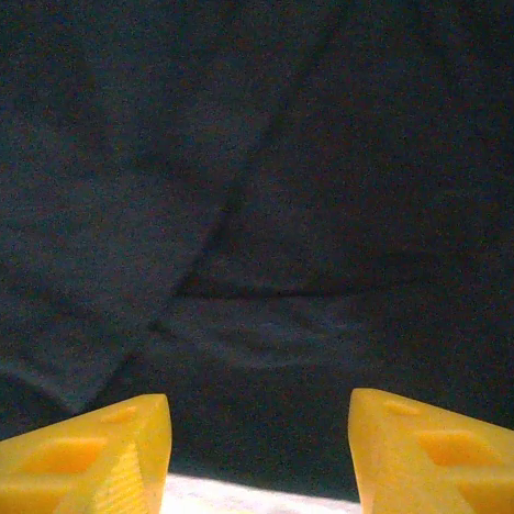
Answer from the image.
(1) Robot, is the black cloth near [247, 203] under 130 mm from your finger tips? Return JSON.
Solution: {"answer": true}
